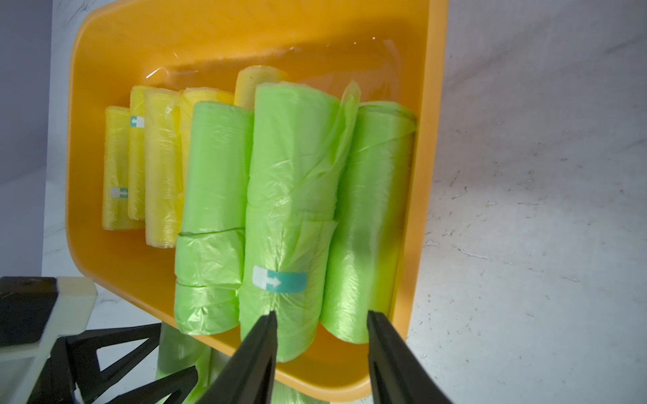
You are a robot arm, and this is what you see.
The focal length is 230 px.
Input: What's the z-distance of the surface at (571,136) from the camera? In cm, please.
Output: 14.0 centimeters.
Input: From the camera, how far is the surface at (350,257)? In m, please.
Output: 0.128 meters.
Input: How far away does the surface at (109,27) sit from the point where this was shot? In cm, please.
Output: 22.1 centimeters.
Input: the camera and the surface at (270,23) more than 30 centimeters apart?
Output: Nope.
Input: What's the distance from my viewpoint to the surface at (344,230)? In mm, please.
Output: 130 millimeters.
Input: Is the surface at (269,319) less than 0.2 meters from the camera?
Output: Yep.
